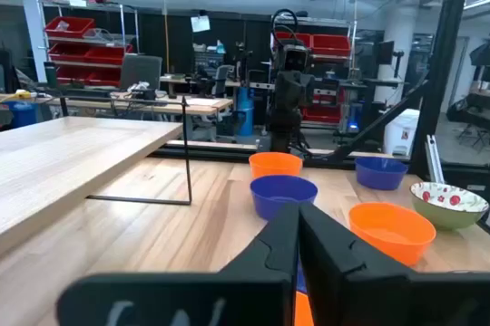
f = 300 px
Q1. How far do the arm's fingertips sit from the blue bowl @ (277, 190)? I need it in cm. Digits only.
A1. 45

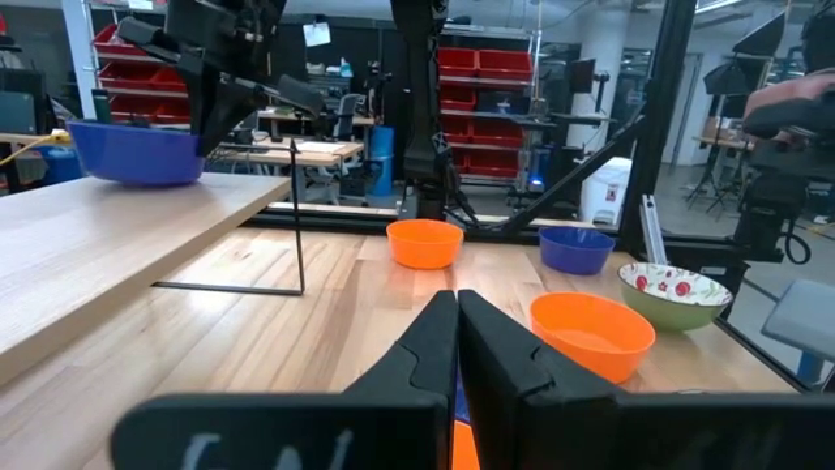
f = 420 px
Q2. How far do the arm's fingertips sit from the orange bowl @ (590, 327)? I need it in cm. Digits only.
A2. 41

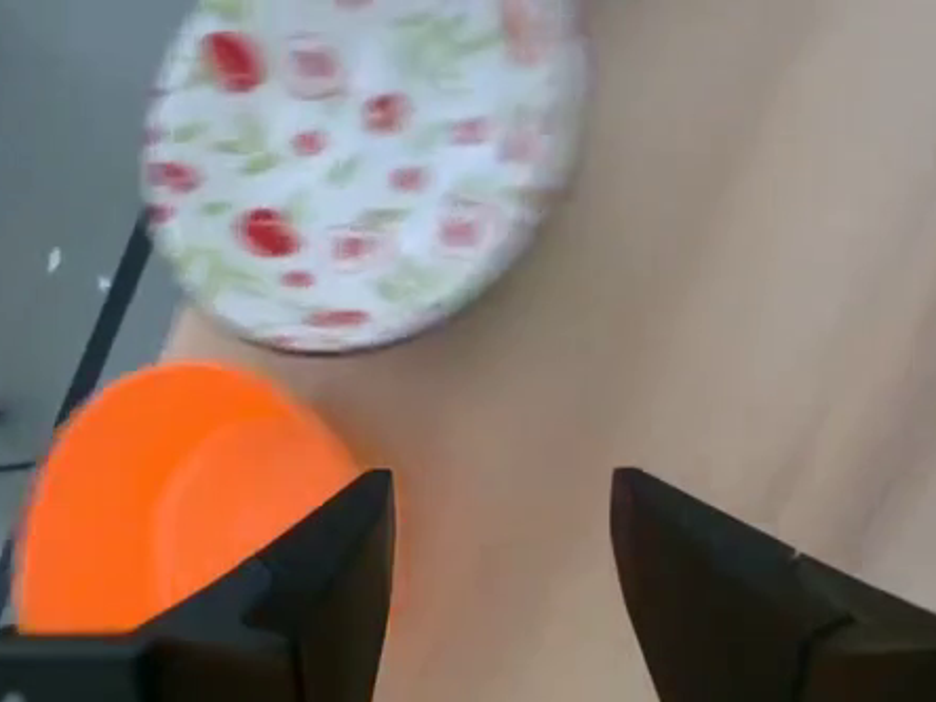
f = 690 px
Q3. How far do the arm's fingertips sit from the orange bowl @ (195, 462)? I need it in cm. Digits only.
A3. 16

